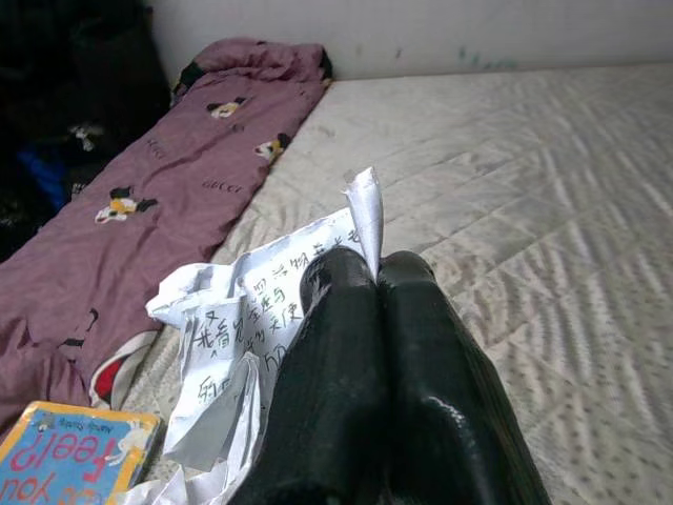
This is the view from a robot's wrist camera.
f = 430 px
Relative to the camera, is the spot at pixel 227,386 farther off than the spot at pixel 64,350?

no

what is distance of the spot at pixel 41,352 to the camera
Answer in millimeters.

544mm

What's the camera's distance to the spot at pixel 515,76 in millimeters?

1189mm

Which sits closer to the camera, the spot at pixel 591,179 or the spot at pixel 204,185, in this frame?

the spot at pixel 591,179

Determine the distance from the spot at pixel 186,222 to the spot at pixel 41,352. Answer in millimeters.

325mm

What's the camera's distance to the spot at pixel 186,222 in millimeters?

797mm

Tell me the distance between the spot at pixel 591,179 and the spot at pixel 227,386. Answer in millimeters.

831mm

